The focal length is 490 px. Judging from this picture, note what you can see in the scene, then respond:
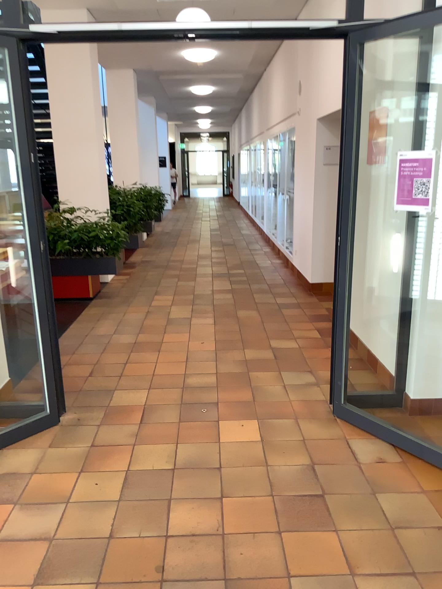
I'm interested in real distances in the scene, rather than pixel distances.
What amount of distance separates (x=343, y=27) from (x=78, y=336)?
3387mm

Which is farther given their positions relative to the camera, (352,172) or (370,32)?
(352,172)

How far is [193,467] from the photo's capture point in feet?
8.71

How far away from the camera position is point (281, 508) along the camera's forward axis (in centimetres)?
232

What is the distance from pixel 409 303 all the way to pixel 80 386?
237cm

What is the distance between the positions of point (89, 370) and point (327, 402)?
6.09 ft

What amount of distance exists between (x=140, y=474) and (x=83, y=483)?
0.29m

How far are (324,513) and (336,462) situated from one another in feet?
1.37

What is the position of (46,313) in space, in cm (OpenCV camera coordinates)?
(-111, 16, 312)

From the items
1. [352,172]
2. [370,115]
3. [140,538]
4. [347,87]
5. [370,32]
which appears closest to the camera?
[140,538]

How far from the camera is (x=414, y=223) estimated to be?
9.48 feet

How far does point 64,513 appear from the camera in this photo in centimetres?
232

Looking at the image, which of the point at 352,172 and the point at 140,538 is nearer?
the point at 140,538

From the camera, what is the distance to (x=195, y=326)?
15.9 ft

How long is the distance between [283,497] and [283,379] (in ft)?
4.44

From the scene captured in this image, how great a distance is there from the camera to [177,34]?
2.73 m

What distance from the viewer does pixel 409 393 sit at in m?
3.24

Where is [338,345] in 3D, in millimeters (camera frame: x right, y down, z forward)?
(764, 369, 3164)

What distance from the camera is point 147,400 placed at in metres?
3.40

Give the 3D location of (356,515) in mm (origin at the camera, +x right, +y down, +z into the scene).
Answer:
(634, 1054, 2271)

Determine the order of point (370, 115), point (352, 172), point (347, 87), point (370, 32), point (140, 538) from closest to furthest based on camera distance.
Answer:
1. point (140, 538)
2. point (370, 32)
3. point (347, 87)
4. point (352, 172)
5. point (370, 115)

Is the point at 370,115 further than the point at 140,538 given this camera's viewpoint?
Yes

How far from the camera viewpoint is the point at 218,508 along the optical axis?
91.5 inches
